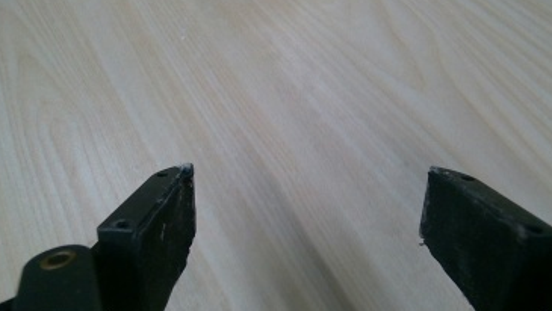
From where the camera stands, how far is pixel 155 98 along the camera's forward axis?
0.572 feet

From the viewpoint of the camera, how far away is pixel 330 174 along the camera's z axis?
152mm

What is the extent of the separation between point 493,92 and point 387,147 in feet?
0.198

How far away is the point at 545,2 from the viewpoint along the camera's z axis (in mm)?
178

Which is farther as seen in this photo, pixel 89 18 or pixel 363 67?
pixel 89 18

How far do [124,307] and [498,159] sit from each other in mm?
158

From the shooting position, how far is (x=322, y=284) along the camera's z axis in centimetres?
13.6

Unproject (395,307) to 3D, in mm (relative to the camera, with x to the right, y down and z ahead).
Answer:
(48, 61, 131)

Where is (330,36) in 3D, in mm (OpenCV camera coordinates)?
(30, -64, 179)

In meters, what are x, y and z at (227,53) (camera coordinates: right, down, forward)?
(-0.026, -0.056, 0.181)

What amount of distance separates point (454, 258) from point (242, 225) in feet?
0.289

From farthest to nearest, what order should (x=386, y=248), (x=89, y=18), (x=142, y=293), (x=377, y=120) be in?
(x=89, y=18), (x=377, y=120), (x=386, y=248), (x=142, y=293)

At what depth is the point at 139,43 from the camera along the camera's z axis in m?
0.188

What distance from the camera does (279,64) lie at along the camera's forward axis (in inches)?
6.91

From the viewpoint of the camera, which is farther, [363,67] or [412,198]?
[363,67]

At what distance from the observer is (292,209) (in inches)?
5.82

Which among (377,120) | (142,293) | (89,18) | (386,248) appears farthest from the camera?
(89,18)

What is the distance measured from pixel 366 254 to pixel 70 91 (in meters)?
0.175

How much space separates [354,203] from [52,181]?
0.148 m

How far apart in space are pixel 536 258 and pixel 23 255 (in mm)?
191

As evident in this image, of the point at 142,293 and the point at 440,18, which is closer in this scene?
the point at 142,293

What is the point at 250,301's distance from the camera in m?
0.136

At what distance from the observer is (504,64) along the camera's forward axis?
0.540 ft
